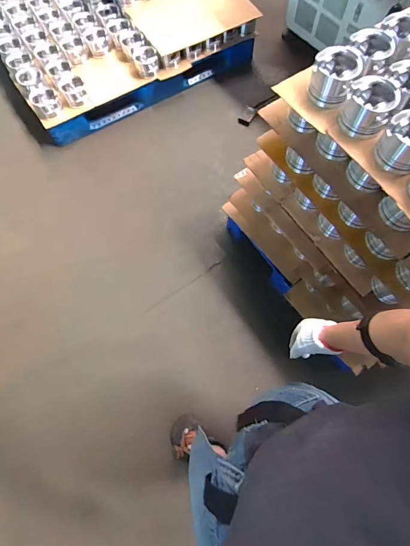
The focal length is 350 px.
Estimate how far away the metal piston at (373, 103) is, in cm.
83.8
